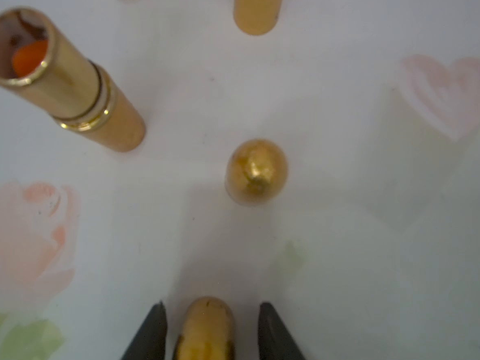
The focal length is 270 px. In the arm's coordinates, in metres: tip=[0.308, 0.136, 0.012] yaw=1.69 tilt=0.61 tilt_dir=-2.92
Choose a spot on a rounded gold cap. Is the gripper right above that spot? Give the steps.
Rounded gold cap: pixel (204, 343)
Where the gripper would land: (212, 314)
Offset right in the image ≈ -0.001 m
Offset up in the image ≈ 0.001 m
Image right, in the arm's axes = (cos(yaw), sin(yaw)) = (cos(1.69), sin(1.69)) = (-0.119, 0.993)
Image up, in the arm's axes = (-sin(yaw), cos(yaw)) = (-0.993, -0.119)
Move = offset right * image right + offset up * image up = -0.001 * (-0.119, 0.993) + 0.001 * (-0.993, -0.119) = (-0.001, -0.001) m
Target = tip + move = (0.308, 0.136) + (-0.001, -0.001) = (0.307, 0.135) m
Distance to move = sqrt((-0.001)^2 + (-0.001)^2) = 0.001 m
Lined up (within 0.02 m)? 0.001 < 0.02, so yes
